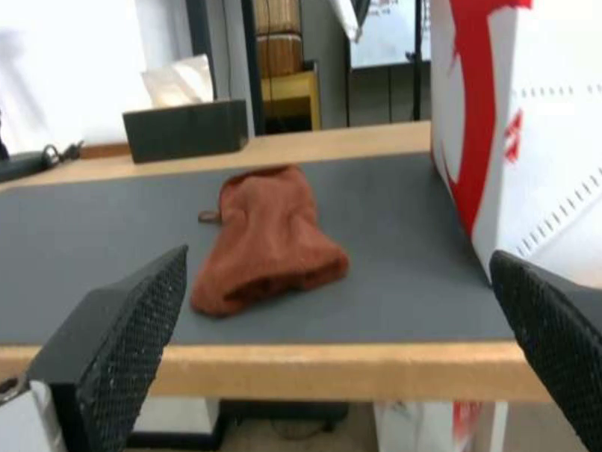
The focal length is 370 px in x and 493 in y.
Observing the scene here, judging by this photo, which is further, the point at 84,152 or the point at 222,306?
the point at 84,152

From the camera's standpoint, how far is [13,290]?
13.05 inches

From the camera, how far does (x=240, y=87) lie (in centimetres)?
132.4

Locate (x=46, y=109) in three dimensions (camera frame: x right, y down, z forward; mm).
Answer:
(-675, -232, 972)

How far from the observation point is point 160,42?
0.992 m

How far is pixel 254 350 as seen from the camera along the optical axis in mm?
228

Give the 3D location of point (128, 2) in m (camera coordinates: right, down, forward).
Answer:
(-0.412, -0.399, 0.878)

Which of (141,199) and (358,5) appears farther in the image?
(358,5)

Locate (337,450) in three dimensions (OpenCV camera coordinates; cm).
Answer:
(11.6, 52.8, 111.1)

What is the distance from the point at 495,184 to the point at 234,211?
219 mm

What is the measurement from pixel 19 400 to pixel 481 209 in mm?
276

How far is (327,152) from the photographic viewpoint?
2.267 ft

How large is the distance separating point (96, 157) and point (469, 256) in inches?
36.23

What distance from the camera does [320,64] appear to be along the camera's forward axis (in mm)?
2836

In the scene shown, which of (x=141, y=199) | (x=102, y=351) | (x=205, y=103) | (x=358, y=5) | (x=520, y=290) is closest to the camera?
(x=102, y=351)

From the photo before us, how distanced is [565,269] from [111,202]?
0.563 m

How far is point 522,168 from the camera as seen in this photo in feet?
0.742

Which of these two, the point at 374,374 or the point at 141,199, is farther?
the point at 141,199

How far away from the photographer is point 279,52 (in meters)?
2.458

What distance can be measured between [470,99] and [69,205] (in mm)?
566

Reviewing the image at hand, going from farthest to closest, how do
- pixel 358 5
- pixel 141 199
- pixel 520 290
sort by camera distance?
pixel 358 5
pixel 141 199
pixel 520 290

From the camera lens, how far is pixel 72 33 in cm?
91.0

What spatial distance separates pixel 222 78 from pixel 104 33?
1.173 feet
